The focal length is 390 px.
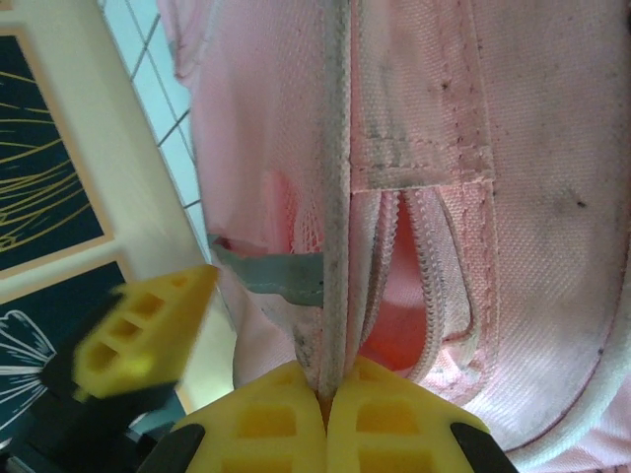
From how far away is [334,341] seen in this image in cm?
7.4

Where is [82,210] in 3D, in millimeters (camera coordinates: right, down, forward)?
(-352, -46, 584)

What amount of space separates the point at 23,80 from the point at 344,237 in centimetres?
68.1

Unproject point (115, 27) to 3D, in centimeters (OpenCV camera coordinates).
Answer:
(-27.5, -29.5, 53.3)

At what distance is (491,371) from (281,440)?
79 mm

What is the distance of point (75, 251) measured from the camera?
577 mm

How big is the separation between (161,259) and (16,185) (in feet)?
0.730

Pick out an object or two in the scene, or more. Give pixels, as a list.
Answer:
- unzipped pocket (404,315)

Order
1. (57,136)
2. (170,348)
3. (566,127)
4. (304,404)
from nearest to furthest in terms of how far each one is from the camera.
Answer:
(304,404) < (566,127) < (170,348) < (57,136)

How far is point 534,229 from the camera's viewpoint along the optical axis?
0.104 m

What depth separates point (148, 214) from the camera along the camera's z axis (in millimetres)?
631

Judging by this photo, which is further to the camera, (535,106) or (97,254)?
(97,254)

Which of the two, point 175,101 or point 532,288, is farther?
point 175,101

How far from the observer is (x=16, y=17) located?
1.812 feet

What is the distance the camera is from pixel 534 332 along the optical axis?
0.109 meters

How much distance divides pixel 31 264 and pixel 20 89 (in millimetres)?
251

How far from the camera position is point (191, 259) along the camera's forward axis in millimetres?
670

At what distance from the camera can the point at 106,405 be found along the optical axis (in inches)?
5.58
